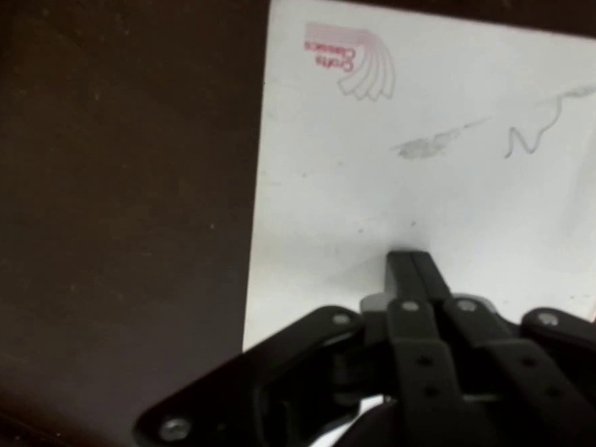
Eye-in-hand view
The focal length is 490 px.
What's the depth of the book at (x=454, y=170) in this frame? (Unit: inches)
about 6.2 in
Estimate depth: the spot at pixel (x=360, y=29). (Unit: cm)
about 14.0 cm
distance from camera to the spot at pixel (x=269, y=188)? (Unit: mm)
about 166 mm
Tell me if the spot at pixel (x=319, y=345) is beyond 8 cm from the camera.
yes
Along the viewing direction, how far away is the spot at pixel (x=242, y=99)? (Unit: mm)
about 153 mm
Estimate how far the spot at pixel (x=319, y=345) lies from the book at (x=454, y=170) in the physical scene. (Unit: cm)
about 7.9 cm
